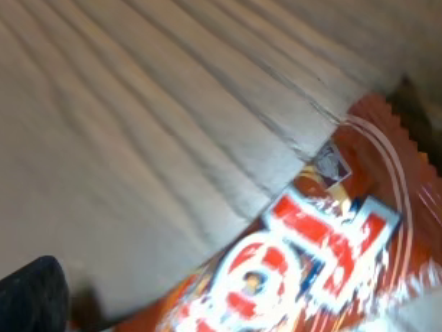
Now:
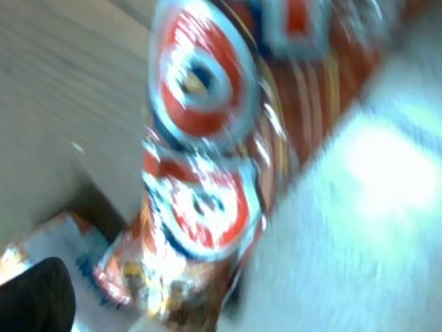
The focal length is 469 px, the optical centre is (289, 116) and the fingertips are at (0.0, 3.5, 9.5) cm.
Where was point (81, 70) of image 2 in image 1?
[109, 208]
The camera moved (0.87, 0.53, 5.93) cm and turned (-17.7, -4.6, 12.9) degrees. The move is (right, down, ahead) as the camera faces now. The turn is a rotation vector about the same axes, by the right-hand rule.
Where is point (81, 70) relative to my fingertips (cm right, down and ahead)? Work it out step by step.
Match in image 1: (109, 208)
Lens distortion: small
With the camera's turn undone = (109, 208) rotated by (17.7, 4.6, -12.9) degrees = (162, 94)
Parallax in x = 162 - 81 = 81 px
Pixels from centre = 162 - 289 = -127 px
Depth = (focal length * move right - pixels from centre * move ahead) / parallax = (469 * 0.87 - (-127) * 5.93) / 81 = (408.03 - (-753.11)) / 81 = 1161.14 / 81 = 14.3 cm
Right of the camera = (x - centre x) * depth / focal length = (81 - 289) * 14.3 / 469 = -6.3 cm
Down from the camera = (y - centre y) * depth / focal length = (70 - 116) * 14.3 / 469 = -1.4 cm
Offset = (right, down, depth) - fingertips = (-6.3, -1.4, 14.3) - (0.0, 3.5, 9.5) = (-6.3, -4.9, 4.8) cm
Between the fingers? no
